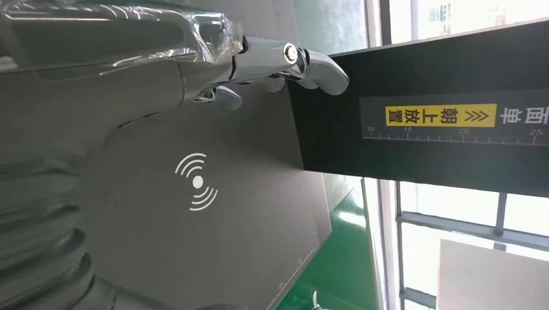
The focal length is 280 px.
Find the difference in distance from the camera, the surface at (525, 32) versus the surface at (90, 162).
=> 3.6 cm
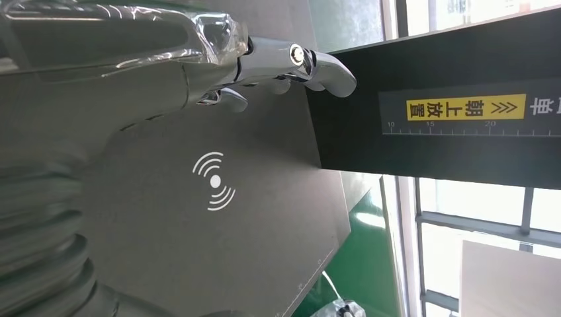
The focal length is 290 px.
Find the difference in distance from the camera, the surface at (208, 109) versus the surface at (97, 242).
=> 7.5 cm
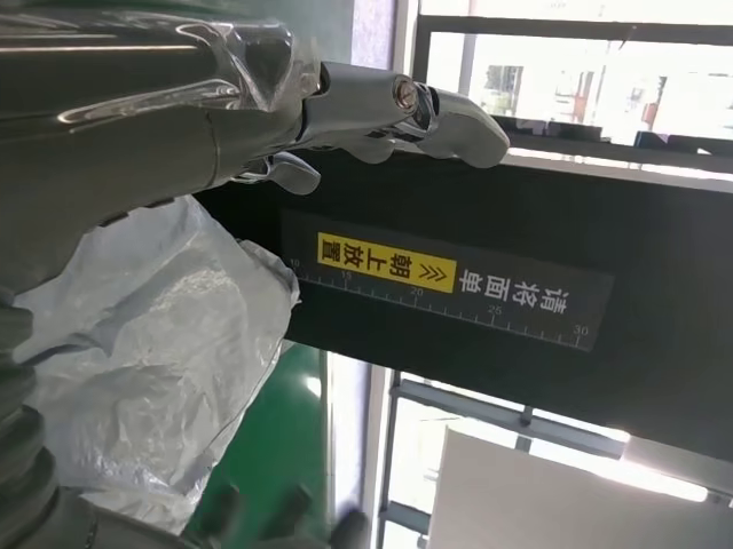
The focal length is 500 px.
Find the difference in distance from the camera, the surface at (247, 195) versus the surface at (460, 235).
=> 5.6 cm
